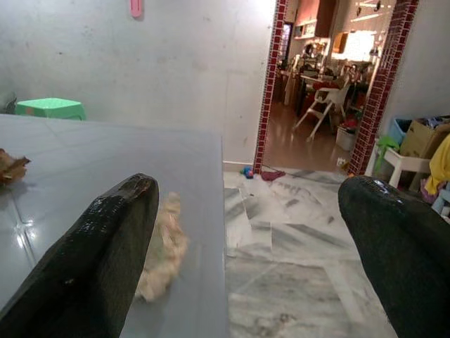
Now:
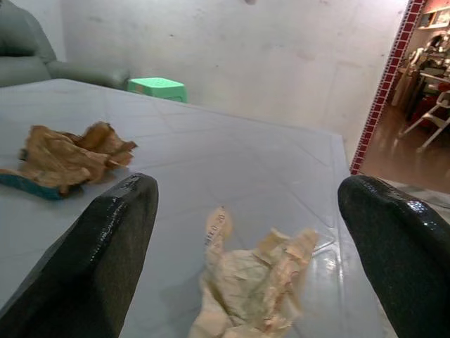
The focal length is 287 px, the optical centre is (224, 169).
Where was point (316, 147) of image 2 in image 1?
[199, 143]
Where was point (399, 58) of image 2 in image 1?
[274, 65]
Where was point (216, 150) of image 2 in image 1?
[110, 156]
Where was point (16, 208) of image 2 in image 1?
out of view
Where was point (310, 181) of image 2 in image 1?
[190, 169]
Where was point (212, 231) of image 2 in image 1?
hidden
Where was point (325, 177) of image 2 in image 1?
[203, 165]
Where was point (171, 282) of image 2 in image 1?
hidden
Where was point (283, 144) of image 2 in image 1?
[171, 145]
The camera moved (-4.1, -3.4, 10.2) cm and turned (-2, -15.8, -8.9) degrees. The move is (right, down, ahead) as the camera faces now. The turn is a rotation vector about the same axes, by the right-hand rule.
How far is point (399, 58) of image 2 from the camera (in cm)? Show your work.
Same point in image 1: (274, 65)
Lens distortion: small
Without the rotation = (274, 65) rotated by (2, 15.8, 8.9) degrees = (382, 59)
Disparity in x = 382 - 399 = -17 px
Pixels from centre = 382 - 224 = 158 px
Depth = (focal length * move right - pixels from centre * move ahead) / disparity = (287 * (-4.1) - 158 * 10.2) / (-17) = (-1176.7 - 1611.6) / (-17) = -2788.3 / (-17) = 164.0 cm
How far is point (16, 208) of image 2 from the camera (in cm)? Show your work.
Same point in image 1: out of view, so can't triangulate
Depth: about 27.9 cm
